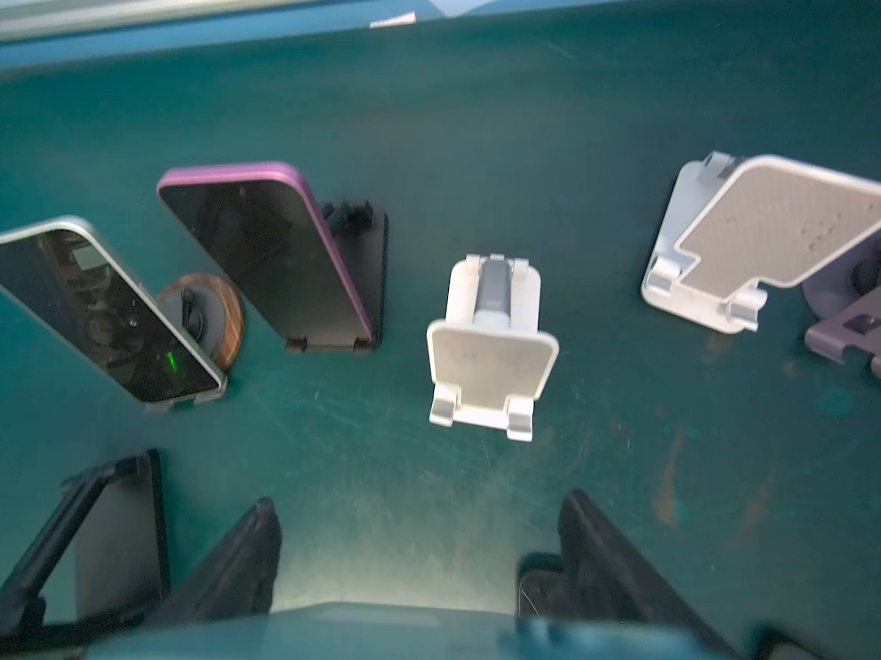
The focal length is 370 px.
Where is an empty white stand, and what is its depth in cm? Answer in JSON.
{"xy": [490, 348], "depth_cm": 19.1}
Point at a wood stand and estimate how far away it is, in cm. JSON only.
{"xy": [231, 328], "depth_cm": 30.8}
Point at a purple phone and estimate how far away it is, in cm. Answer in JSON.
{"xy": [273, 257], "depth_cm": 19.6}
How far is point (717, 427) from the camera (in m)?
0.24
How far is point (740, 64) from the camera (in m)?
0.30
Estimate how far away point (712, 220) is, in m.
0.21
